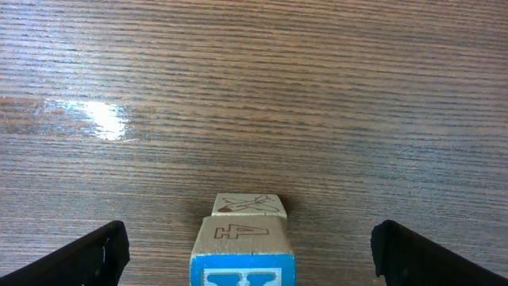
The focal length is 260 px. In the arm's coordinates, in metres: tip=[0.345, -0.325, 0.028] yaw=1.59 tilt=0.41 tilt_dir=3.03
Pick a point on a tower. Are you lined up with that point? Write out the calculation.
Tower: at (241, 248)
Going straight down, the gripper lands at: (251, 234)
Gap right in the image ≈ -0.004 m
Gap up in the image ≈ 0.001 m
Image right, in the arm's axes = (cos(yaw), sin(yaw)) = (cos(1.59), sin(1.59)) = (-0.019, 1.000)
Image up, in the arm's axes = (-sin(yaw), cos(yaw)) = (-1.000, -0.019)
Move = gap right × image right + gap up × image up = -0.004 × (-0.019, 1.000) + 0.001 × (-1.000, -0.019) = (-0.001, -0.004) m
Goal = tip + move = (0.345, -0.325) + (-0.001, -0.004) = (0.344, -0.329) m
Length of the move = √((-0.001)² + (-0.004)²) = 0.004 m
Lined up (within 0.02 m)? 0.004 < 0.02, so yes
